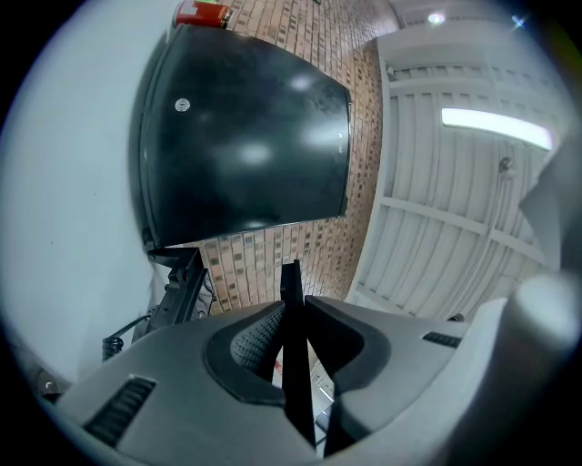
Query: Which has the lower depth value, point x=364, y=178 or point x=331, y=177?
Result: Point x=331, y=177 is nearer.
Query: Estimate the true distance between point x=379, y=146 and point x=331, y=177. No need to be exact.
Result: The distance is about 1.45 m.
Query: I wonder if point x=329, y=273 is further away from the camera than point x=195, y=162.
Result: yes
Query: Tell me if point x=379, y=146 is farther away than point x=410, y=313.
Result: no
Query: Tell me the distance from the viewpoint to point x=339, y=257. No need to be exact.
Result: Around 1.36 m.
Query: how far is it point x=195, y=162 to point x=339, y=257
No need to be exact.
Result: Somewhere around 1.40 m.
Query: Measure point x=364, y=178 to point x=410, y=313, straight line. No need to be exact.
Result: Looks like 2.11 m.
